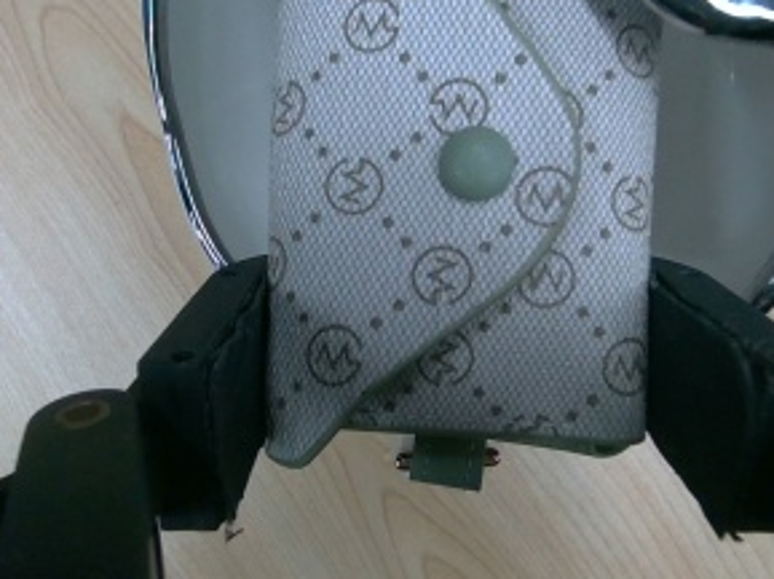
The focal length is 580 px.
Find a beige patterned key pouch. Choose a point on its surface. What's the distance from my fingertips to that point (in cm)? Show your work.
Where the fingertips would meet: at (446, 290), depth ≈ 11.2 cm
Beige patterned key pouch: at (461, 113), depth ≈ 7.3 cm
Forward = object depth − fingertip depth = 7.3 − 11.2 = -3.9 cm
Right of the fingertips ≈ -0.1 cm
Down from the fingertips ≈ -2.4 cm
Total distance = √(forward² + right² + down²) = √((-3.9)² + (-0.1)² + (-2.4)²) = 4.6 cm
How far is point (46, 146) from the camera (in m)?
0.190
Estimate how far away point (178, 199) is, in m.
0.192
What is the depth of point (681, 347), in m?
0.076
